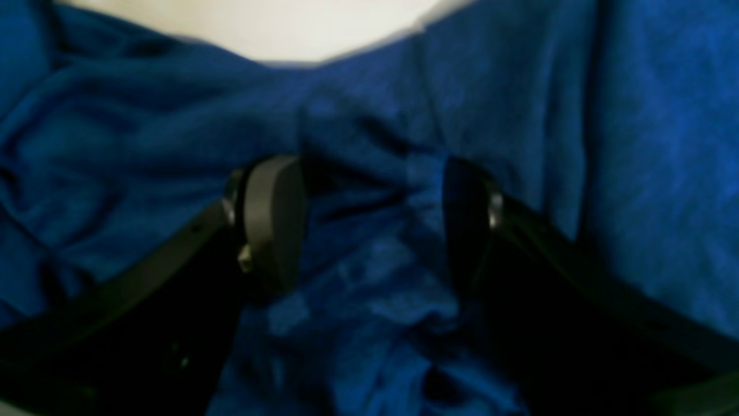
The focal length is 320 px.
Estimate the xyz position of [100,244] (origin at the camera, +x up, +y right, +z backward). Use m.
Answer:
(-0.014, -0.105, -0.122)

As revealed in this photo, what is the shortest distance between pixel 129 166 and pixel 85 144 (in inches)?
0.71

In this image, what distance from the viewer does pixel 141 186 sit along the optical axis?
0.120 meters

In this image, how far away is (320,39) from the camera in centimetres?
11.5

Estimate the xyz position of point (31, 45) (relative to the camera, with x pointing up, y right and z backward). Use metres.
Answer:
(0.060, -0.125, -0.114)

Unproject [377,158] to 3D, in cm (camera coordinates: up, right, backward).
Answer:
(1.7, 0.2, -11.0)

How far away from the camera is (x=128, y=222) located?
122 mm

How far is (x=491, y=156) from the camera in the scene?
0.357 feet

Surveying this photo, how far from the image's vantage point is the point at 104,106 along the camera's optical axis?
0.383ft

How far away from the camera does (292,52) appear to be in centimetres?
11.5

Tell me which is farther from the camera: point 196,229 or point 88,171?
point 88,171

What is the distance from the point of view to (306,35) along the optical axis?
11.6 centimetres

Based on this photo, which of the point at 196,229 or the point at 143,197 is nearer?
the point at 196,229

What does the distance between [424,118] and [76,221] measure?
5.41 inches

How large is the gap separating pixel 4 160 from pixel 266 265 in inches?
4.76

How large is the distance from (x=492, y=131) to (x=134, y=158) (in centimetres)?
12.9

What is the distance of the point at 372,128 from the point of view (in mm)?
109

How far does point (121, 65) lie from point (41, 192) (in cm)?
5.9

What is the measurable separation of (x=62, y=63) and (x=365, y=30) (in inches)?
4.45

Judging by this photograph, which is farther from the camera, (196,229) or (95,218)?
(95,218)

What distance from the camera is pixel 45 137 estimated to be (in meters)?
0.117
